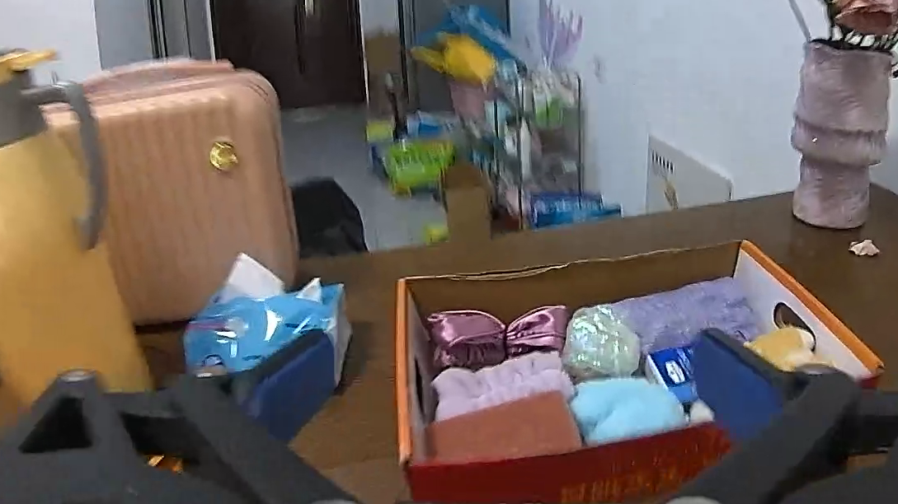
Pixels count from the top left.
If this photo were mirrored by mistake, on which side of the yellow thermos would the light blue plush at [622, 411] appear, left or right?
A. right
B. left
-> B.
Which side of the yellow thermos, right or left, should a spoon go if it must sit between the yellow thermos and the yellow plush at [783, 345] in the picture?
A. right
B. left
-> A.
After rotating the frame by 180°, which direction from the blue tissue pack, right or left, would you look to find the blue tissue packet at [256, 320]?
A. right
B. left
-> A.
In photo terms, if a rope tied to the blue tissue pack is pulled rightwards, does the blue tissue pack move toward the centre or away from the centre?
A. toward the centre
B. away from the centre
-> B.
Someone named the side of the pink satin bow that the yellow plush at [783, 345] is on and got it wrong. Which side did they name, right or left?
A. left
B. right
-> A.
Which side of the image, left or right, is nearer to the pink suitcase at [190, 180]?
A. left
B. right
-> A.
